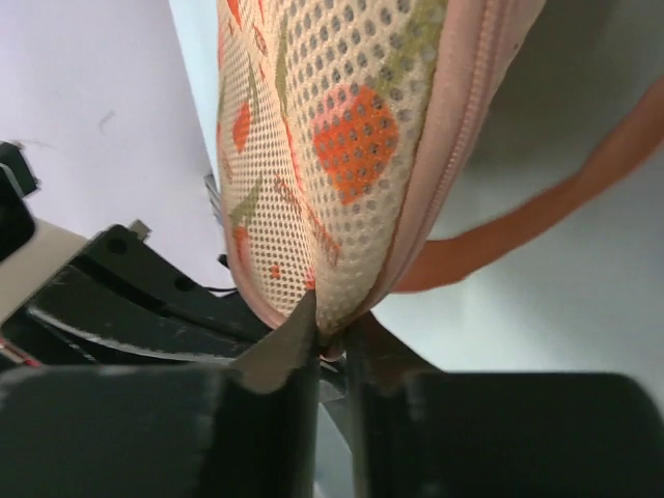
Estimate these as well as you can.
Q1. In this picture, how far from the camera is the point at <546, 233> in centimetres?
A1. approximately 11.7 cm

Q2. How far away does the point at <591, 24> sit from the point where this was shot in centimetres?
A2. approximately 8.7 cm

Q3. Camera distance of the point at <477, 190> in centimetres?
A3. approximately 13.4 cm

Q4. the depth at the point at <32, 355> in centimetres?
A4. approximately 15.3 cm

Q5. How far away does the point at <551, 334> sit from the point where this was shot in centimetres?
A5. approximately 12.8 cm

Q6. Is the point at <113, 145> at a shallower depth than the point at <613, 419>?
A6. nope

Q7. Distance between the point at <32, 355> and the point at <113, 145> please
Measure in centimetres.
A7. approximately 52.2 cm

